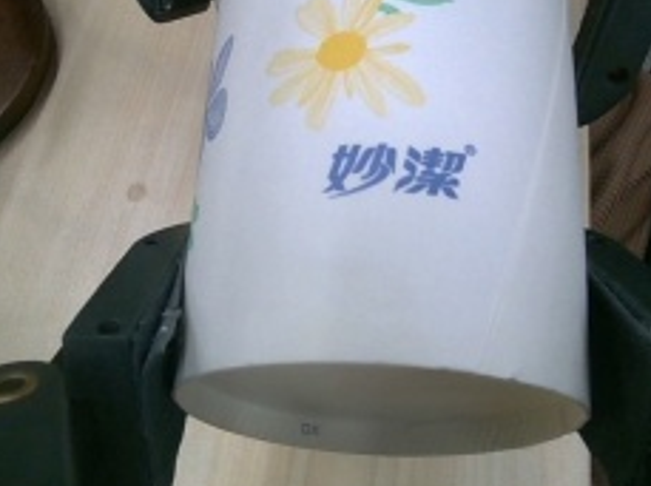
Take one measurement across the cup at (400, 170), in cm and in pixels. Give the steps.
Physical size ≈ 4.5 cm
Endpoints: (200, 170), (578, 170)
Size in the image = 578 - 200 = 378 px
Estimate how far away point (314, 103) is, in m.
0.066
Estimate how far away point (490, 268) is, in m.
0.060
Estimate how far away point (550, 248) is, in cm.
6.5
